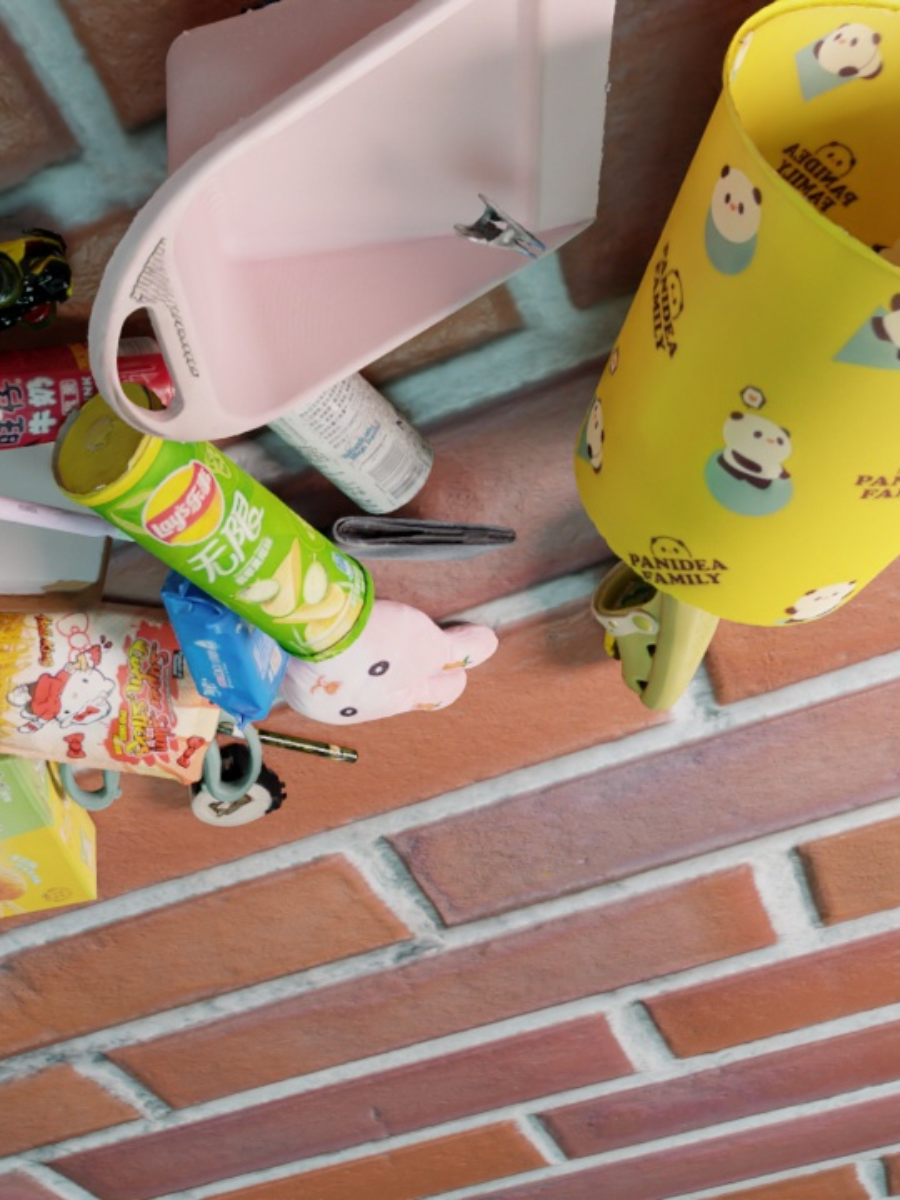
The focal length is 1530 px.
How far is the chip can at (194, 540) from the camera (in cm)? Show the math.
Edges: (67, 420), (362, 631)
Physical size parallel to the image plane: about 20.5 cm
Size in the image = sqrt((362 - 67)^2 + (631 - 420)^2) = 363 px
Distance = focal length * physical size / size in the image = 1530 * 20.5 / 363 = 86.4 cm
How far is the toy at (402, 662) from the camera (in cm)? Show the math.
Edges: (282, 682), (499, 644)
Physical size parallel to the image plane: about 15.6 cm
Size in the image = sqrt((499 - 282)^2 + (682 - 644)^2) = 220 px
Distance = focal length * physical size / size in the image = 1530 * 15.6 / 220 = 108.5 cm
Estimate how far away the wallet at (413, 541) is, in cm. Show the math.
Edges: (331, 536), (515, 541)
Physical size parallel to the image plane: about 11.7 cm
Size in the image = sqrt((515 - 331)^2 + (541 - 536)^2) = 184 px
Distance = focal length * physical size / size in the image = 1530 * 11.7 / 184 = 97.3 cm
